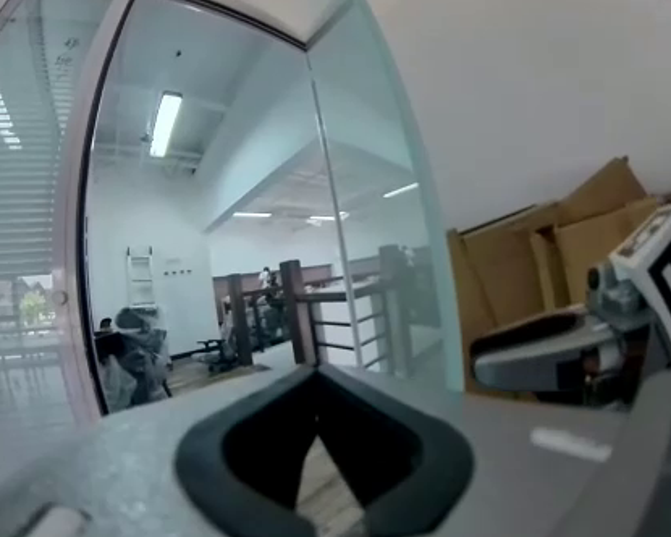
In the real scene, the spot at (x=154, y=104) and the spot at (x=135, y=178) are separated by one hundred twenty-three centimetres, point to point.
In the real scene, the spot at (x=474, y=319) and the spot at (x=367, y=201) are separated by sixty-four centimetres, point to point.
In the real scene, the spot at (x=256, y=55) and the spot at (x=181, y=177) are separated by two hundred twenty-five centimetres, point to point.
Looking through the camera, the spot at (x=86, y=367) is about thirty-two centimetres away.
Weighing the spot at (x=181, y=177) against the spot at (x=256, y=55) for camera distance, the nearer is the spot at (x=256, y=55).
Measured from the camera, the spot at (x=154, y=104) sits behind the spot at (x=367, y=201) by one hundred two centimetres.
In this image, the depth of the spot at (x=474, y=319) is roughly sixty-five centimetres.
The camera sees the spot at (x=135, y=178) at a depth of two hundred seventy-three centimetres.
